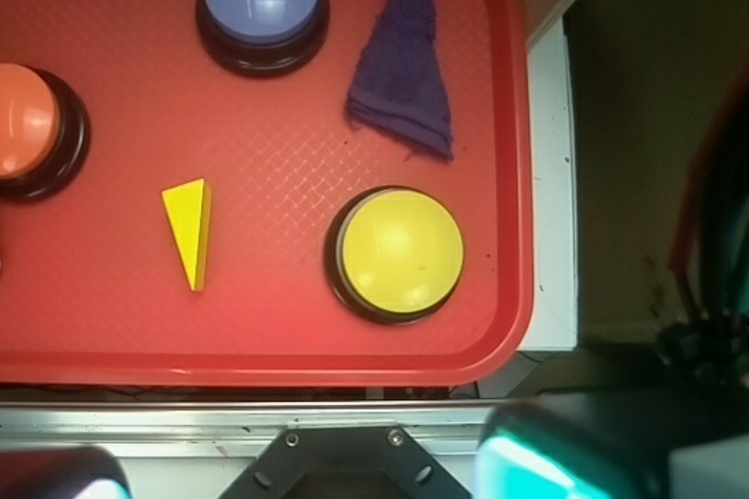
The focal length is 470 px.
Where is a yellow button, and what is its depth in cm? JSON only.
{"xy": [400, 251], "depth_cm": 26.2}
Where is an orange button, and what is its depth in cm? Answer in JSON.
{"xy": [6, 126], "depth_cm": 26.2}
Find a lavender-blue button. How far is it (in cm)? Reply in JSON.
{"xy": [261, 2], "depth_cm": 26.2}
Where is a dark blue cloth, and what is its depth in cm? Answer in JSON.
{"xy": [405, 67], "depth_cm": 28.9}
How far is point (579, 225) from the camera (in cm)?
29.2
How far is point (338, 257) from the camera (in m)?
0.270
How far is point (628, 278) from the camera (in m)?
0.289
